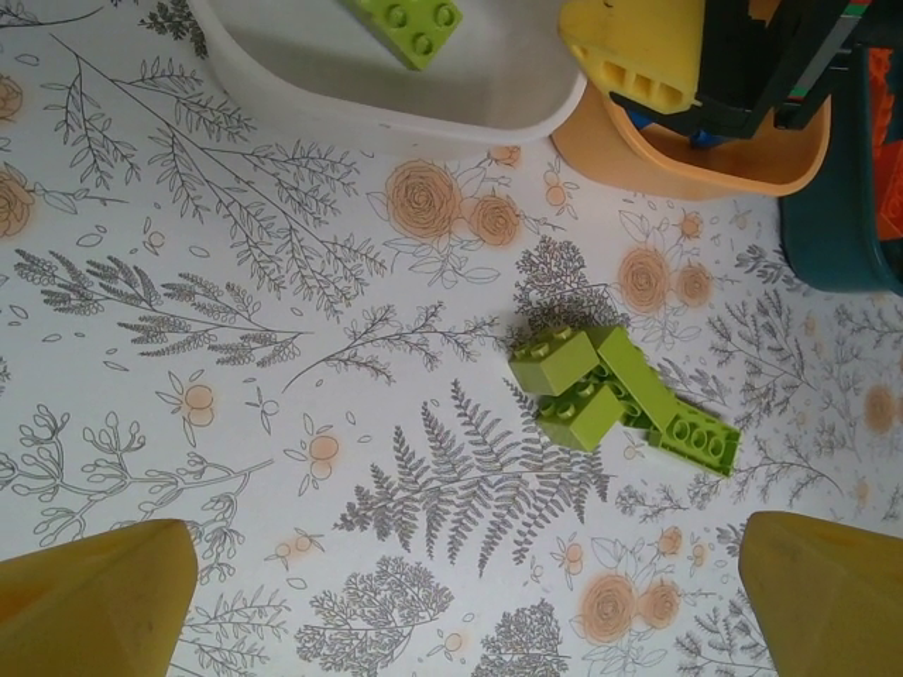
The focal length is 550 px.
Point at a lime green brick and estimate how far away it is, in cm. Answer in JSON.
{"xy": [546, 366], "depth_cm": 26.6}
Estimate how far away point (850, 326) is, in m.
0.42
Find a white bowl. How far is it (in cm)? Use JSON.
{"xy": [297, 62], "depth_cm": 24.8}
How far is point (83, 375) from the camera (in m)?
0.21
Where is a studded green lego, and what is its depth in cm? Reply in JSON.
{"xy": [703, 440], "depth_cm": 33.1}
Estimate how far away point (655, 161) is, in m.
0.25
